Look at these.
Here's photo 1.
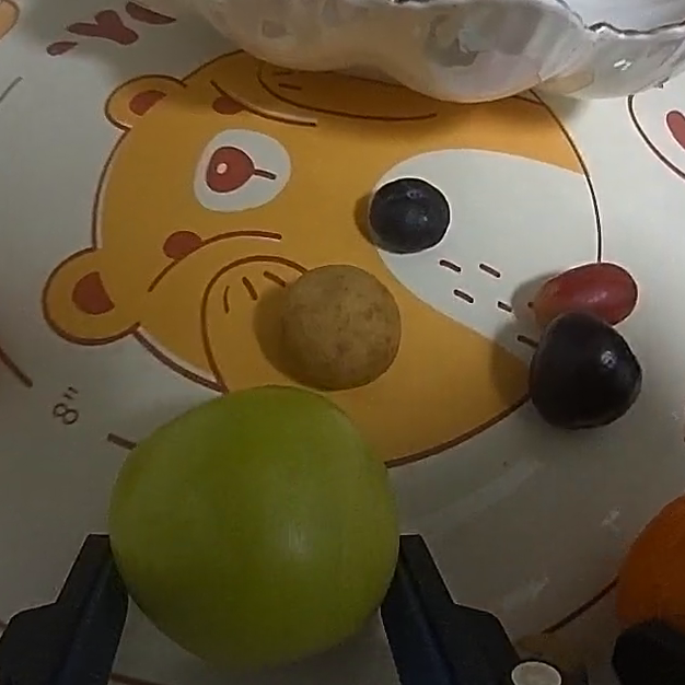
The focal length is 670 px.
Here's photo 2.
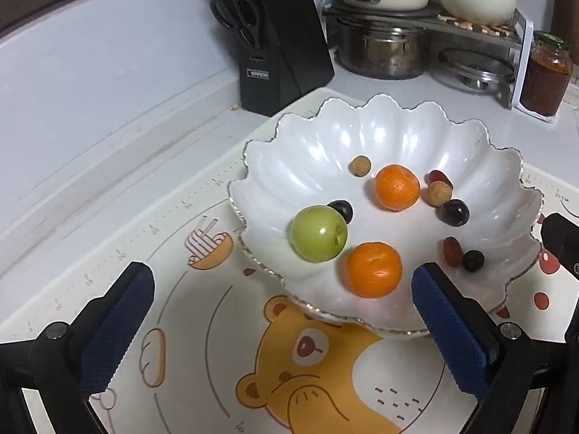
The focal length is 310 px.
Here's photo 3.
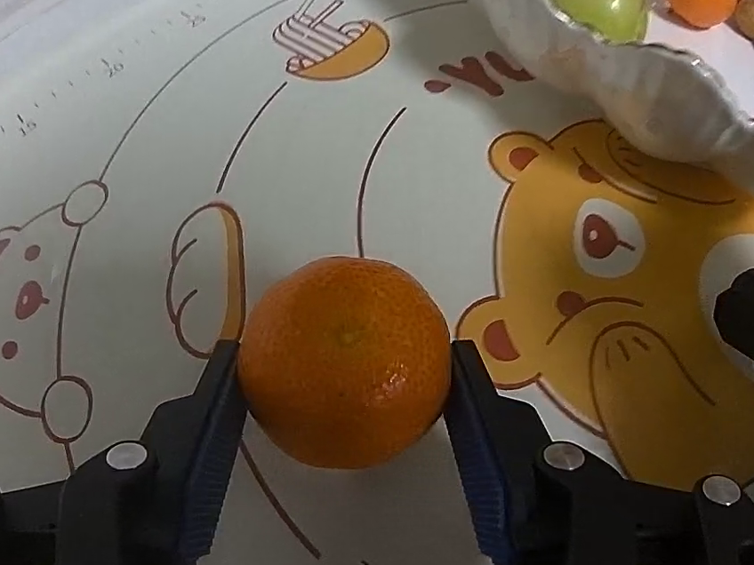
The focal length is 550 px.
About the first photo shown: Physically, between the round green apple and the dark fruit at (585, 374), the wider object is the round green apple.
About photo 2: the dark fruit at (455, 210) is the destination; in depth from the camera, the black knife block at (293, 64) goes closer
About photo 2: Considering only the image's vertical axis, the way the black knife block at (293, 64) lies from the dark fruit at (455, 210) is up.
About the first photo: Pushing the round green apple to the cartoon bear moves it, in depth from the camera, farther
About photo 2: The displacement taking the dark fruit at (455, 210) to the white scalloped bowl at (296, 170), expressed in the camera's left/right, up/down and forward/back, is 151 mm to the left, 38 mm up and 72 mm forward.
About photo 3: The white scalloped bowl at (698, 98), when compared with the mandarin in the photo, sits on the right.
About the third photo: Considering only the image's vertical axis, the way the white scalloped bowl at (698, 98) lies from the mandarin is up.
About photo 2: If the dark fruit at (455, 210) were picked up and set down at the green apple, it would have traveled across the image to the left.
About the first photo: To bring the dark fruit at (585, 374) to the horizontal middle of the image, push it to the left.
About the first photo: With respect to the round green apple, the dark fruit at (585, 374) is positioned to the right in the frame.
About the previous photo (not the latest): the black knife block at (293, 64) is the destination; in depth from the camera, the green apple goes farther
